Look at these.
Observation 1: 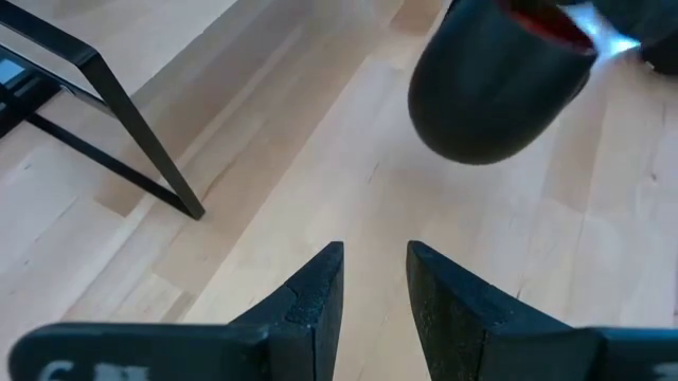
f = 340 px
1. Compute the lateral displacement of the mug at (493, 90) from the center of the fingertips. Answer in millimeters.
78 mm right
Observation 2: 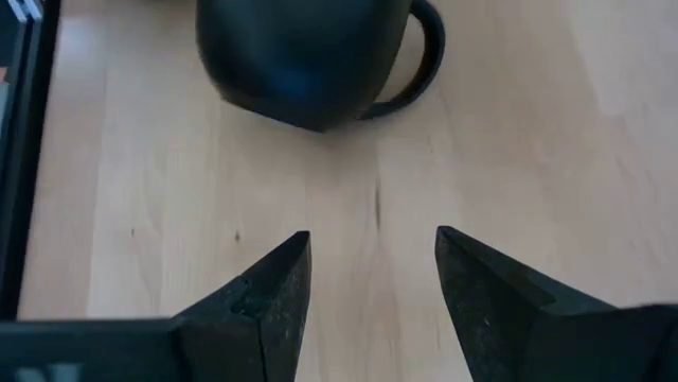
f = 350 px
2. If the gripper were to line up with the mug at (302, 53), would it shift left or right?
Left
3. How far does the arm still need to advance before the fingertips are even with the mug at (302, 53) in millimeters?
60 mm
